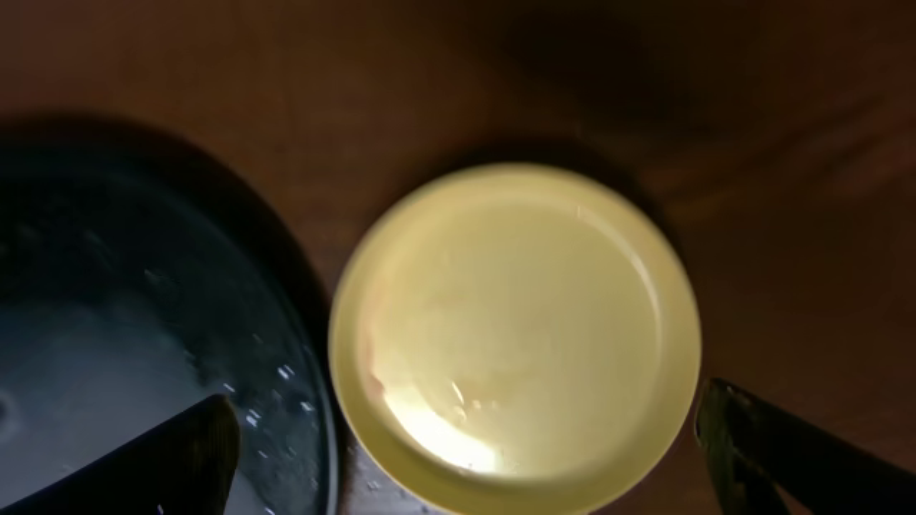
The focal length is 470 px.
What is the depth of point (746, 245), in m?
0.252
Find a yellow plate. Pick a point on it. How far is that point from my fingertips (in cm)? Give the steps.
Where the fingertips would meet: at (452, 426), depth: about 9.5 cm
Yellow plate: at (517, 324), depth: about 25.7 cm
Ahead = object depth - fingertip depth = 25.7 - 9.5 = 16.2 cm
Right of the fingertips: about 3.5 cm
Down from the fingertips: about 0.3 cm
Straight-line distance = sqrt(ahead^2 + right^2 + down^2) = sqrt(16.2^2 + 3.5^2 + 0.3^2) = 16.6 cm
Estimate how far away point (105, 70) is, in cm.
27.5
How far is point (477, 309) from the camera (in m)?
0.258
